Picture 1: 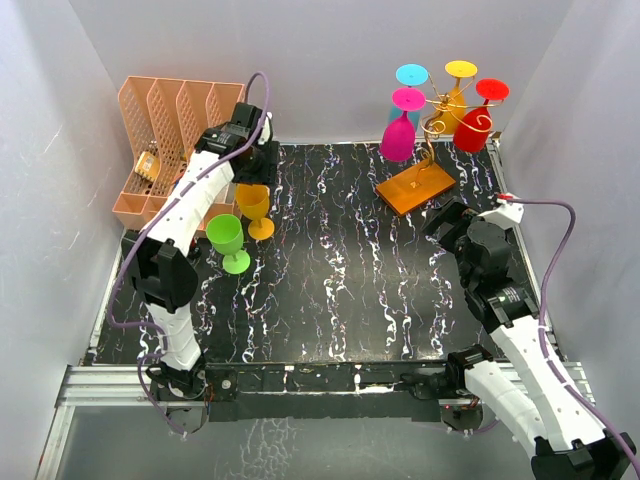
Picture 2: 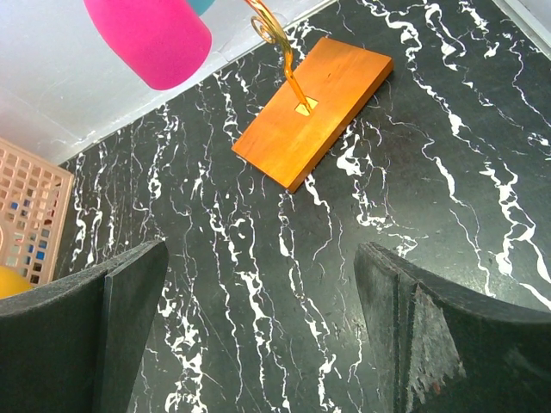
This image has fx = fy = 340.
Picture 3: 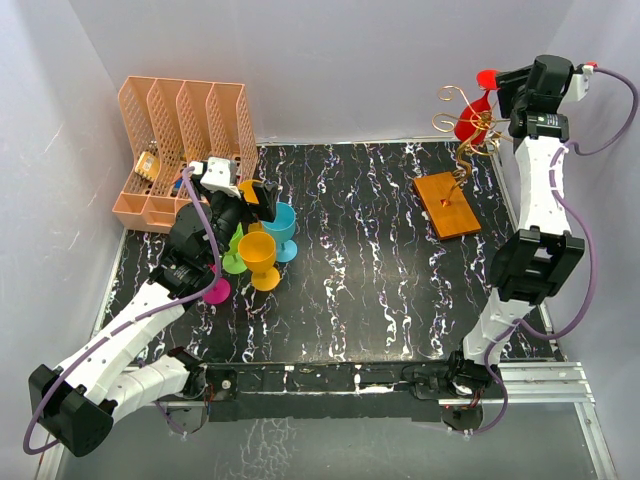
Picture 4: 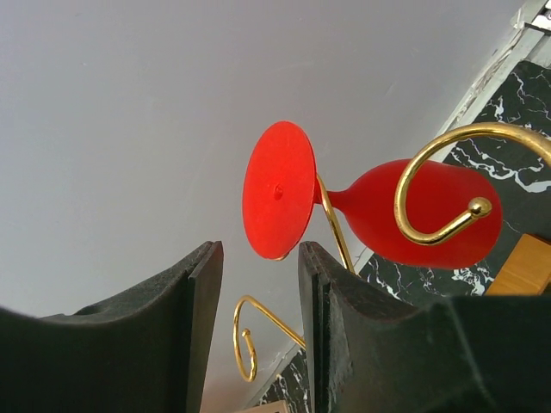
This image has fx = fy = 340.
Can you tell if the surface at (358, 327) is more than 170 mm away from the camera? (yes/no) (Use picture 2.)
yes
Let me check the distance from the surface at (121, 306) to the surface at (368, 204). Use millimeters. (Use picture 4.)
approximately 165 mm
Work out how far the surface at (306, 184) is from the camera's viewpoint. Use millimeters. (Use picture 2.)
approximately 432 mm
